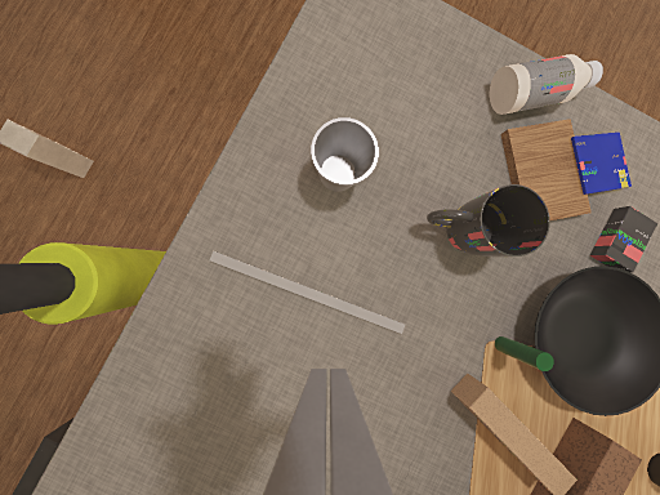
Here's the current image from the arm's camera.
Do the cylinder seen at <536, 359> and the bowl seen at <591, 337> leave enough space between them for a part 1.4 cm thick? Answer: No.
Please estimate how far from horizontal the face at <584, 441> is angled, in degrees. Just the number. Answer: 90
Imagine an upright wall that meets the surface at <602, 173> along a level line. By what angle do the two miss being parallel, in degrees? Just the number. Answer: 79
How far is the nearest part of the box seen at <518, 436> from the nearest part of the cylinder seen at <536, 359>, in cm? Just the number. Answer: 4.7
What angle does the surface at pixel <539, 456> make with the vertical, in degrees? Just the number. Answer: 90
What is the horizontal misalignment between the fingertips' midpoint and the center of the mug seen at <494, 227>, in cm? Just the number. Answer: 21.5
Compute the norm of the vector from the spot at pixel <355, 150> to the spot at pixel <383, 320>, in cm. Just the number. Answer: 20.7
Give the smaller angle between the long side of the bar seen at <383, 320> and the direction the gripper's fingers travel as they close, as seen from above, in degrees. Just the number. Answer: 21
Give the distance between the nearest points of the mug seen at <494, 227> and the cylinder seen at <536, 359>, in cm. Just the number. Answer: 10.4
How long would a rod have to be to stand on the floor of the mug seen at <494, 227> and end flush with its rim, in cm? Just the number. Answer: 8.7
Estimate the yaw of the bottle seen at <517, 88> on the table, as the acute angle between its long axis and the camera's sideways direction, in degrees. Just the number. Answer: 13
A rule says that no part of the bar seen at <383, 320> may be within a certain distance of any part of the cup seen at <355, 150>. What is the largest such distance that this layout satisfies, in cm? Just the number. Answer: 12.1
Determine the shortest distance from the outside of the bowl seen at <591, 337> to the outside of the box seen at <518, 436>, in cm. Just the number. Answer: 5.4
